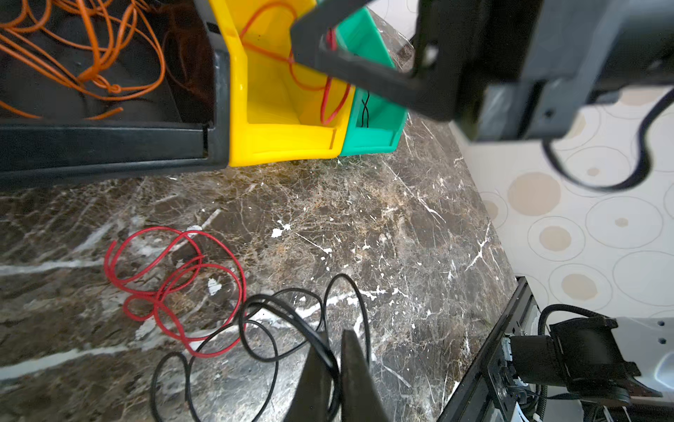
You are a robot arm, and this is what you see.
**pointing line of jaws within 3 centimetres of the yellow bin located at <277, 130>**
No.

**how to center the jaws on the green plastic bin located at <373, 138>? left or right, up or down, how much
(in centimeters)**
Right: 5.2 centimetres / up: 3.2 centimetres.

